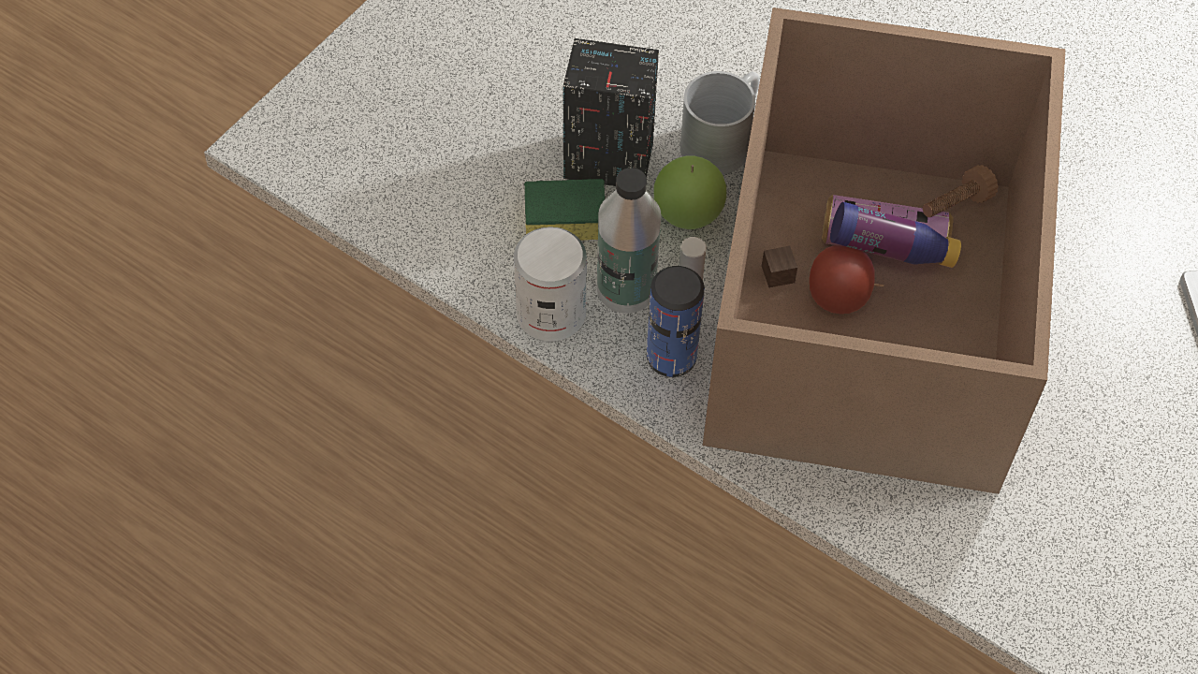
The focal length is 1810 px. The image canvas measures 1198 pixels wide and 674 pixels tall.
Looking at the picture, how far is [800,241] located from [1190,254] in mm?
426

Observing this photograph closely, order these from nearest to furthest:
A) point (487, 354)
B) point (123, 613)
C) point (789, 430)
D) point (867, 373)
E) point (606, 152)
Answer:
1. point (867, 373)
2. point (789, 430)
3. point (606, 152)
4. point (123, 613)
5. point (487, 354)

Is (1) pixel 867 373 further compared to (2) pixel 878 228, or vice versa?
(2) pixel 878 228

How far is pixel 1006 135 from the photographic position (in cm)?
194.5

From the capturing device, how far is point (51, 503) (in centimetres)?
258.9

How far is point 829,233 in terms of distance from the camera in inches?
76.22

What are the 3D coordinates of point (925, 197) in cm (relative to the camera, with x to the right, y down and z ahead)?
(36.1, -15.4, 200.7)

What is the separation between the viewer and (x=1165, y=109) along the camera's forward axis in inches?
82.05

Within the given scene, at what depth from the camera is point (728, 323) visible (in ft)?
5.431

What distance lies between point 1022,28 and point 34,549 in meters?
1.511

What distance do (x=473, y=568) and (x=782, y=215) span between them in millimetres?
810

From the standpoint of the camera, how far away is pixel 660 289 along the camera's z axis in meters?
1.778

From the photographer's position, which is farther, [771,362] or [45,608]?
[45,608]

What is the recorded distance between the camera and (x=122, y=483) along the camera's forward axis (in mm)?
2607

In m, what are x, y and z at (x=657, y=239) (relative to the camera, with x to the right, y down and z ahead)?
(0.059, -0.099, 1.840)

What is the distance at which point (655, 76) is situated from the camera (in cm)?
192.4

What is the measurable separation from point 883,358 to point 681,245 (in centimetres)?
30.4
